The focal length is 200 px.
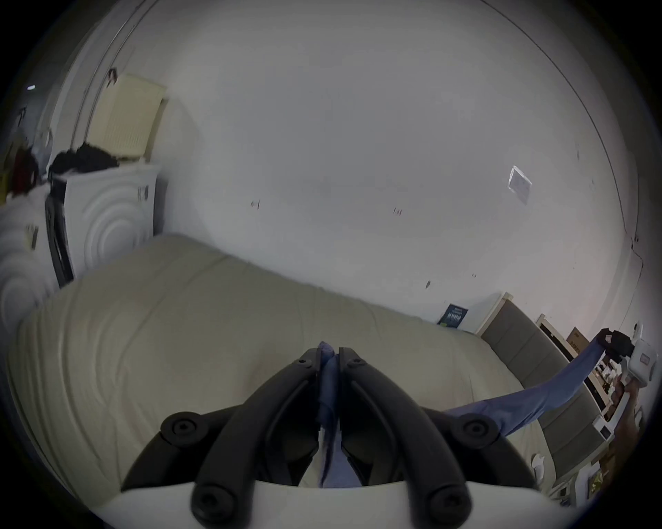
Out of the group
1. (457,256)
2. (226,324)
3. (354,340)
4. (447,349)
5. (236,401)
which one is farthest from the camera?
(457,256)

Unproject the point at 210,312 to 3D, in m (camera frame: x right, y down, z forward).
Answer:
(-0.375, 0.148, 0.521)

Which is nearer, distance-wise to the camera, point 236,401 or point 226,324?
point 236,401

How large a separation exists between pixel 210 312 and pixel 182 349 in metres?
0.166

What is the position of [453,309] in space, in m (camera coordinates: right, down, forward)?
(0.746, 0.271, 1.035)

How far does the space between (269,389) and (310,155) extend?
2.916 feet

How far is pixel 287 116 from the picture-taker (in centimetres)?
70.6

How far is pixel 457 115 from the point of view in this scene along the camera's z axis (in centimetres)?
63.7

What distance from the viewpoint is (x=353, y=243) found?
91.3 cm

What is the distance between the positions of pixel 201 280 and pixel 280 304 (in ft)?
1.048

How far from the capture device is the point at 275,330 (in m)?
0.575

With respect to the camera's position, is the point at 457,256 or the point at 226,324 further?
the point at 457,256

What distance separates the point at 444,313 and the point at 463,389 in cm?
56.0

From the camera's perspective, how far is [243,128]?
0.725 metres

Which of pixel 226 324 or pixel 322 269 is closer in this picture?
pixel 226 324

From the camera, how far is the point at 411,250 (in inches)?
35.97

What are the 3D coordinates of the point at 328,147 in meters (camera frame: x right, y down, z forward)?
(-0.011, -0.516, 0.757)

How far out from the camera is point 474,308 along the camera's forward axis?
40.47 inches

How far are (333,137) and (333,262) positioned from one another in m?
0.583

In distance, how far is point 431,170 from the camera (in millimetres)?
763

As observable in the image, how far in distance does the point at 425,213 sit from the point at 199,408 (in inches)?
41.91

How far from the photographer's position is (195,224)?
91.1 centimetres

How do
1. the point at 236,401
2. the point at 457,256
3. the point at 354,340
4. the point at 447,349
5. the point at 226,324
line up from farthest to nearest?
the point at 457,256
the point at 447,349
the point at 354,340
the point at 226,324
the point at 236,401
